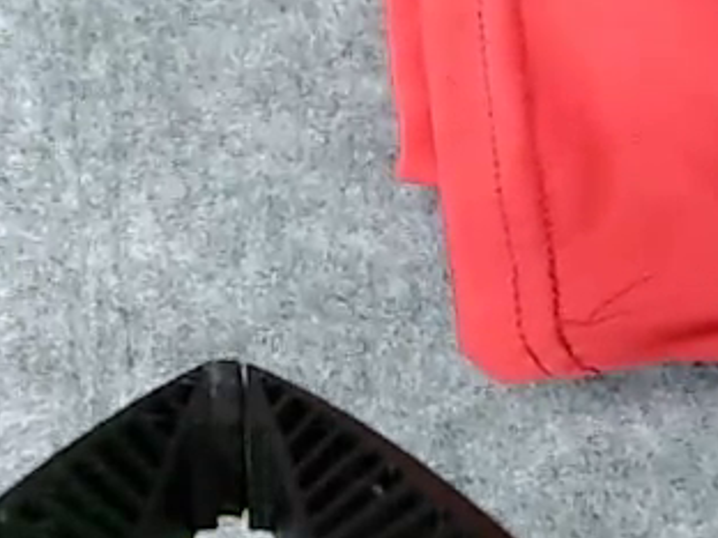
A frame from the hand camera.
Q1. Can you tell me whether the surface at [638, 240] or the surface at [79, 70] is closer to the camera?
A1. Of the two, the surface at [638, 240] and the surface at [79, 70], the one nearest the camera is the surface at [638, 240].

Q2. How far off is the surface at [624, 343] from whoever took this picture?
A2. The surface at [624, 343] is at a depth of 0.175 meters.

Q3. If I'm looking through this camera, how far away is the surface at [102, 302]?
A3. The distance between the camera and the surface at [102, 302] comes out to 0.215 meters.

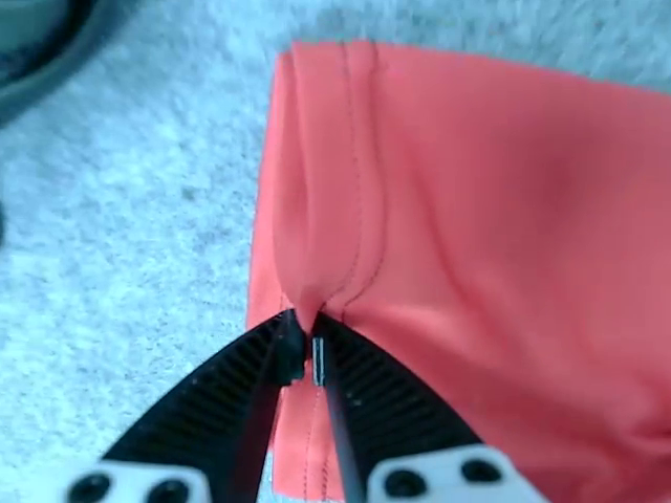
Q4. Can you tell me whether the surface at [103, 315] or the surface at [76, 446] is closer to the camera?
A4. Of the two, the surface at [103, 315] and the surface at [76, 446], the one nearest the camera is the surface at [103, 315].

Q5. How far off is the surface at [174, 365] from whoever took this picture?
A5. The surface at [174, 365] is at a depth of 0.168 meters.

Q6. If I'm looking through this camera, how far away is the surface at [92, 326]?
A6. The distance between the camera and the surface at [92, 326] comes out to 0.159 meters.

